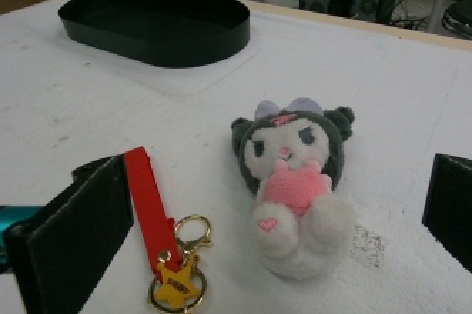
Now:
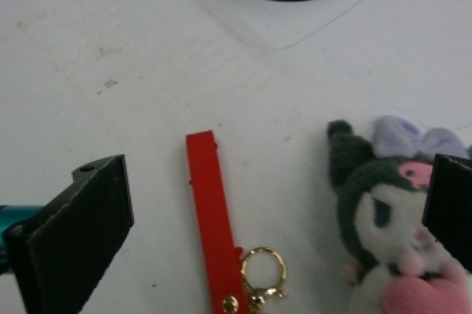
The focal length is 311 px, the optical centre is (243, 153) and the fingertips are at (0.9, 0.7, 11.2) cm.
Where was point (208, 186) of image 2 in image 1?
[141, 182]
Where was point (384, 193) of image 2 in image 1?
[258, 134]
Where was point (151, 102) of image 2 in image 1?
[96, 143]
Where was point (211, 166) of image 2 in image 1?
[144, 168]
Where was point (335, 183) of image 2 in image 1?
[237, 154]
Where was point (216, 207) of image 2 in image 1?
[148, 194]
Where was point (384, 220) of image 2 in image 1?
[261, 151]
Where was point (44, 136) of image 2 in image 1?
[7, 182]
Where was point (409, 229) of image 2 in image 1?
[276, 148]
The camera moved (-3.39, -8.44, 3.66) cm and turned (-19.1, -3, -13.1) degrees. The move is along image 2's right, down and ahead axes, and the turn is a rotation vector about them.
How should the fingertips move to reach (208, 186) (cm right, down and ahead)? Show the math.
In image 1: (141, 182)
Lens distortion: small
With the camera's turn undone = (141, 182) rotated by (19.1, 3, 13.1) degrees = (163, 55)
Shift in y = 55 − 186 = -131 px
Pixels from centre = 55 − 153 = -98 px
Depth = (focal length × move down − pixels from centre × move ahead) ÷ shift = (311 × (-8.44) − (-98) × 3.66) ÷ (-131) = (-2624.84 − (-358.68)) ÷ (-131) = -2266.16 ÷ (-131) = 17.3 cm
Right of the camera = (x − centre x) × depth ÷ focal length = (208 − 243) × 17.3 ÷ 311 = -1.9 cm
Down from the camera = (y − centre y) × depth ÷ focal length = (186 − 153) × 17.3 ÷ 311 = 1.8 cm
From the fingertips = (right, down, depth) − fingertips = (-1.9, 1.8, 17.3) − (0.9, 0.7, 11.2) = (-2.8, 1.1, 6.1) cm
Between the fingers? no
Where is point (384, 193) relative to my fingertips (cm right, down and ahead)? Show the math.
In image 1: (258, 134)
Lens distortion: small
With the camera's turn undone = (258, 134) rotated by (19.1, 3, 13.1) degrees = (293, 31)
Shift in y = 31 − 193 = -162 px
Pixels from centre = 31 − 153 = -122 px
Depth = (focal length × move down − pixels from centre × move ahead) ÷ shift = (311 × (-8.44) − (-122) × 3.66) ÷ (-162) = (-2624.84 − (-446.52)) ÷ (-162) = -2178.32 ÷ (-162) = 13.4 cm
Right of the camera = (x − centre x) × depth ÷ focal length = (384 − 243) × 13.4 ÷ 311 = 6.1 cm
Down from the camera = (y − centre y) × depth ÷ focal length = (193 − 153) × 13.4 ÷ 311 = 1.7 cm
From the fingertips = (right, down, depth) − fingertips = (6.1, 1.7, 13.4) − (0.9, 0.7, 11.2) = (5.2, 1.0, 2.2) cm
Between the fingers? no
